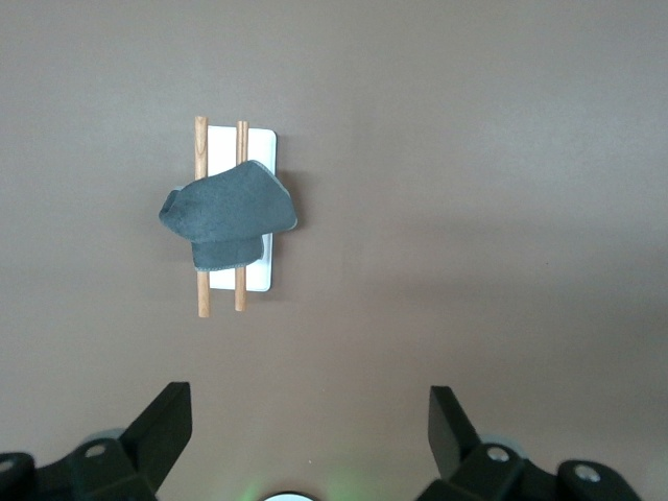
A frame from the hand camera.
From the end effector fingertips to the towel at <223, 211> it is 34.7 cm.
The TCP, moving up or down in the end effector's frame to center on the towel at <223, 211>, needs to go 8.6 cm up.
